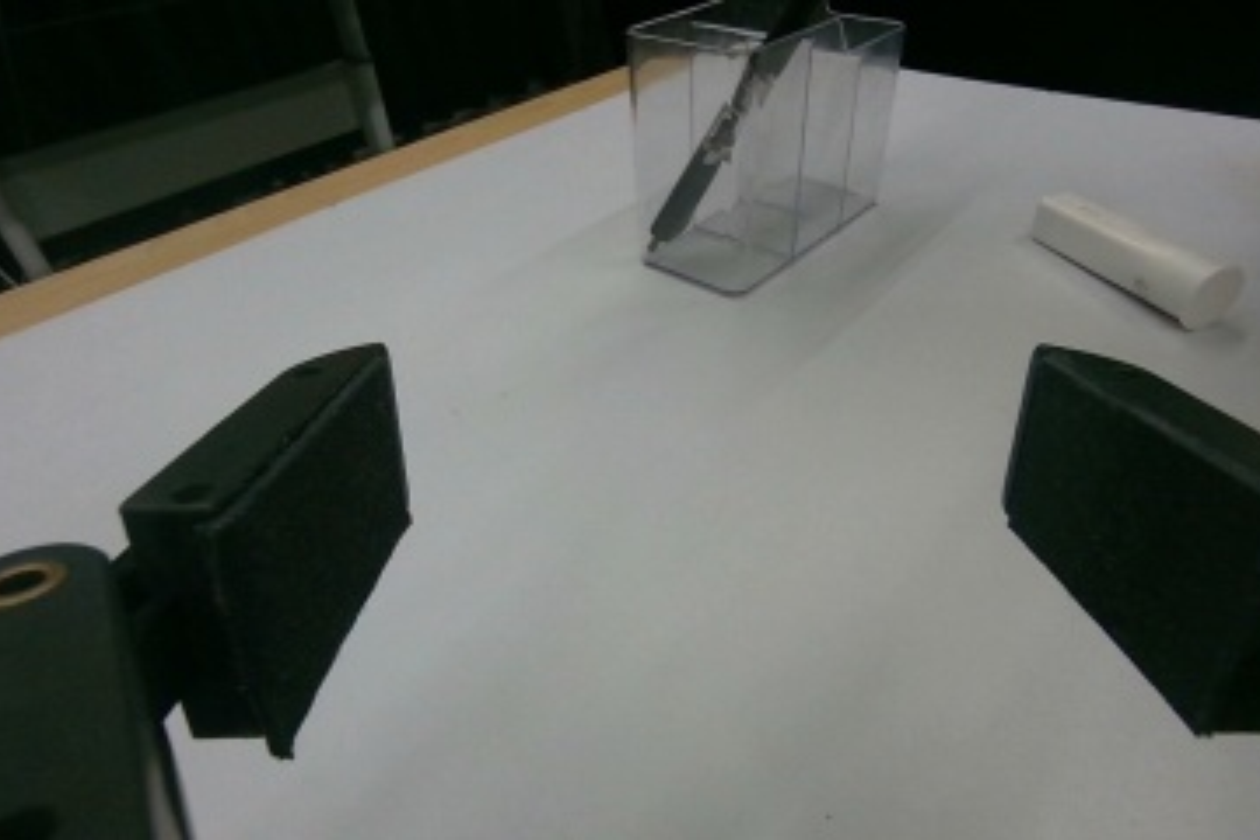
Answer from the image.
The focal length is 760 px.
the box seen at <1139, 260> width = 23 mm
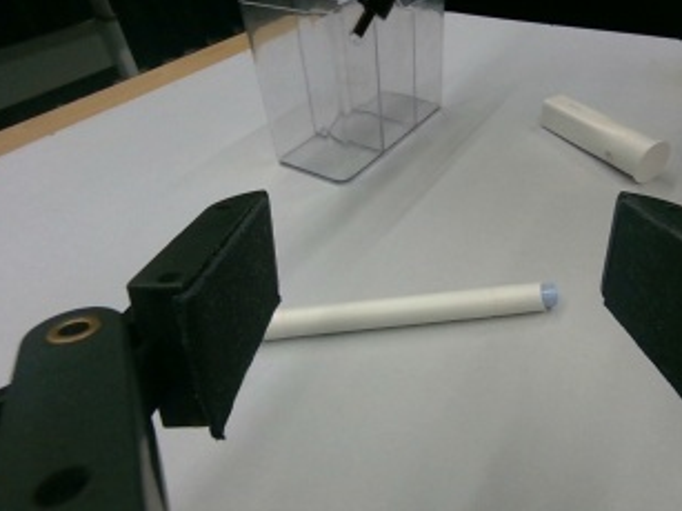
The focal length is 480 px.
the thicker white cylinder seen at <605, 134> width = 25 mm
